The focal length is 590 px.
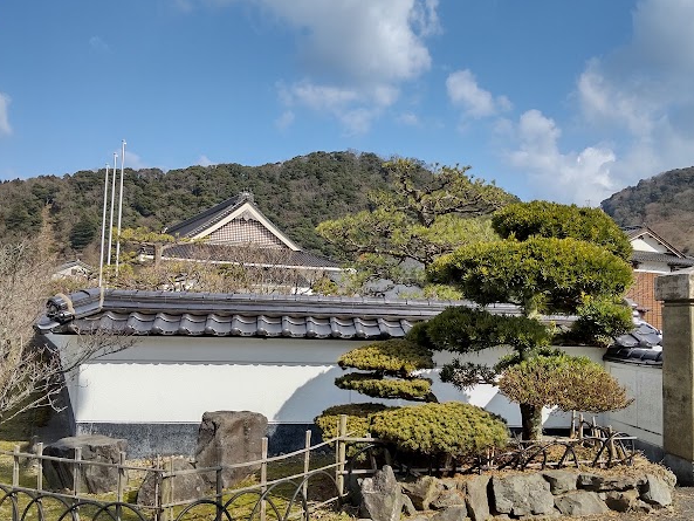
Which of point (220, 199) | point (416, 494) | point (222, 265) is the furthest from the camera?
point (220, 199)

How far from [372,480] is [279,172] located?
5838 cm

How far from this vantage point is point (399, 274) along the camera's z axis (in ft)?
53.9

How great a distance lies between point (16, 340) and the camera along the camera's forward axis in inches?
368

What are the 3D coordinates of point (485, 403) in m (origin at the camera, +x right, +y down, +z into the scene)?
(2.29, 2.37, 9.82)

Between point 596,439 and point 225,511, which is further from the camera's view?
point 596,439

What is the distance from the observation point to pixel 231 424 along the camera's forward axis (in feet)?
24.5

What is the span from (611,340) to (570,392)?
10.2 feet

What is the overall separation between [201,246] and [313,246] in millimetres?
22326

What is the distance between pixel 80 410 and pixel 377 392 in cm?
460

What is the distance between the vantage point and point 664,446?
812 cm

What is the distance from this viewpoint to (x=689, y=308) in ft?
25.2

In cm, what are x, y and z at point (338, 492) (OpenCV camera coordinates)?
(-9, 250, 638)

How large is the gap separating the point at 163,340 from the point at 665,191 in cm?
8019

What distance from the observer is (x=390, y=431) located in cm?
619

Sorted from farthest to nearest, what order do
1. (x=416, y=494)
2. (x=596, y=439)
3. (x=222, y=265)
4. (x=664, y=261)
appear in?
(x=664, y=261) > (x=222, y=265) > (x=596, y=439) > (x=416, y=494)

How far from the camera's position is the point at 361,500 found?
595 cm

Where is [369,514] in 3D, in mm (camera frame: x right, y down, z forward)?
(216, 2468, 5734)

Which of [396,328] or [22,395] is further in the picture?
[396,328]

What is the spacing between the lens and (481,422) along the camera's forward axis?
6.35m

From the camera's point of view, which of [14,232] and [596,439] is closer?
[596,439]

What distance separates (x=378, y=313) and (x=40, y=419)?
23.7 feet

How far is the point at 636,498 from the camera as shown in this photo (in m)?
6.68
